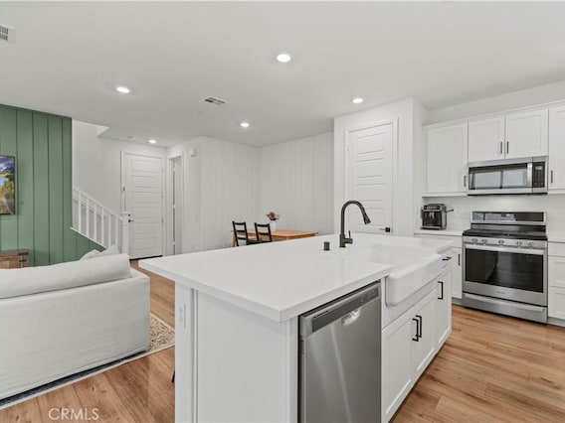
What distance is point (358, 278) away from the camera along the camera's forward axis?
1.11 m

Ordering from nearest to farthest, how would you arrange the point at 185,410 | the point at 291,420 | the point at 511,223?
1. the point at 291,420
2. the point at 185,410
3. the point at 511,223

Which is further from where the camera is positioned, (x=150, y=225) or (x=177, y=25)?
(x=150, y=225)

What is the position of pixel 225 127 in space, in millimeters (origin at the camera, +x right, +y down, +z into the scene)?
(-1036, -1539, 5183)

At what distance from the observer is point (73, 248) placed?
4.85m

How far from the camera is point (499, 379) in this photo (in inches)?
76.9

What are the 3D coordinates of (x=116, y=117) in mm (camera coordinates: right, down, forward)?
(-2670, -1523, 4665)

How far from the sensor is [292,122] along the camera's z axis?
15.9ft

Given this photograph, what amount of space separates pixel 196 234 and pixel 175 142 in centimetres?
221

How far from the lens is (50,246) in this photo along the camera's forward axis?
4.62 m

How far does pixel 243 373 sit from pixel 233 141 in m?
5.70

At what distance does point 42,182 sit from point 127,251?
173 centimetres

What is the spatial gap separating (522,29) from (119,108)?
479 centimetres

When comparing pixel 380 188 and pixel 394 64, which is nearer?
pixel 394 64

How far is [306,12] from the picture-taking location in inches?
82.1

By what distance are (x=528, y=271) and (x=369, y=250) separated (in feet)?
7.20

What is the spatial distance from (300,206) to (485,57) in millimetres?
3947

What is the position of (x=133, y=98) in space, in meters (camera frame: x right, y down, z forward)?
(-1.98, -1.51, 3.84)

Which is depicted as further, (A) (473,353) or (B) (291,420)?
(A) (473,353)

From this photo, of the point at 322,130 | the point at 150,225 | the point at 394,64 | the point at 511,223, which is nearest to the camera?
the point at 394,64

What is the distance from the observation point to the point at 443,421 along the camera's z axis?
1.58 m

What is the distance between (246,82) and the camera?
330cm

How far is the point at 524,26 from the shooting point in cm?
217
